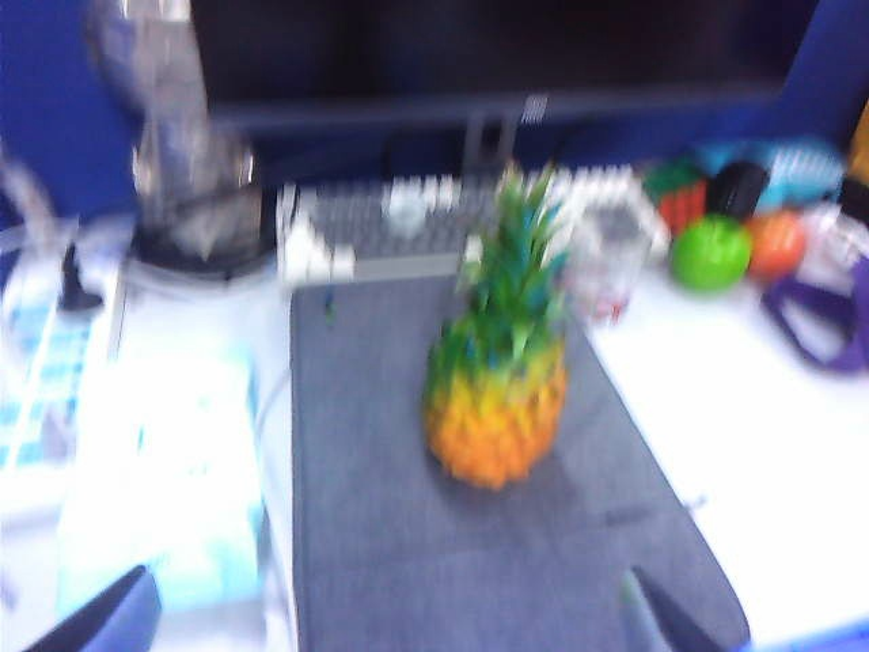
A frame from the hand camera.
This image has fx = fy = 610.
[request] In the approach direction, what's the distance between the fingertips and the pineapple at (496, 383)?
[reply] About 265 millimeters along the axis.
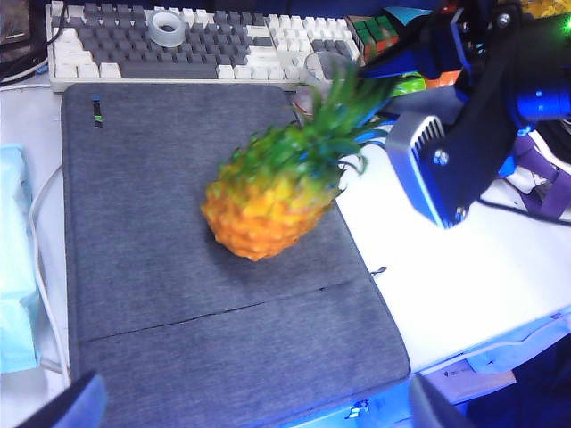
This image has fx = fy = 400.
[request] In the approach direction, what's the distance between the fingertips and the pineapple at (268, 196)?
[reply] About 214 millimeters along the axis.
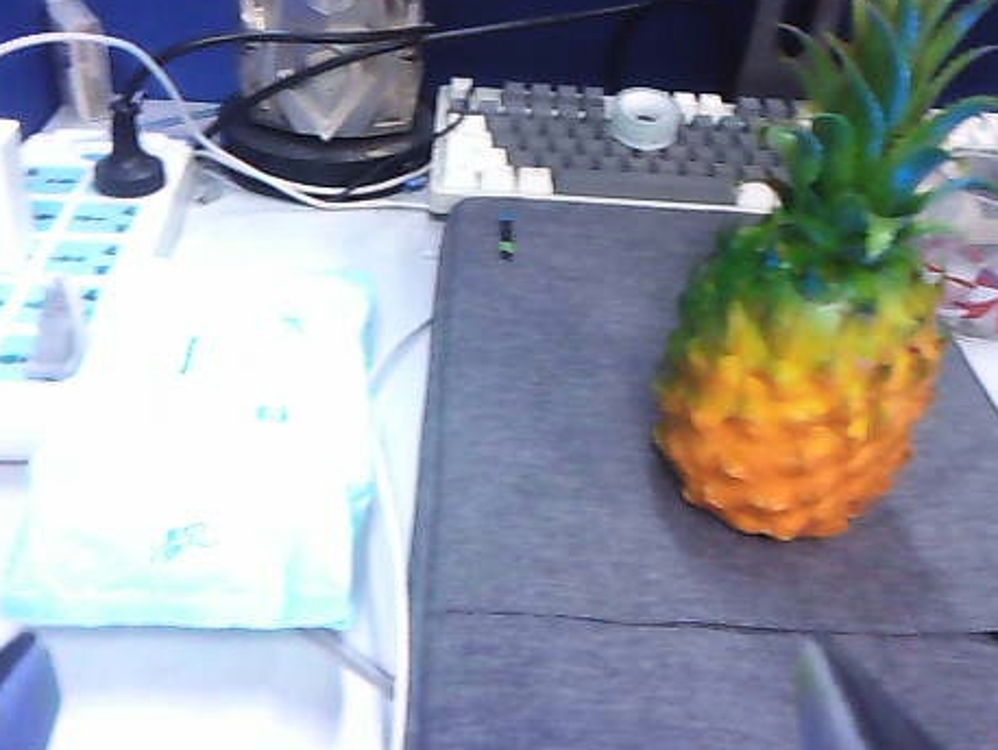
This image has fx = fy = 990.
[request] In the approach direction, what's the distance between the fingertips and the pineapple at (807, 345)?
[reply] About 228 millimeters along the axis.
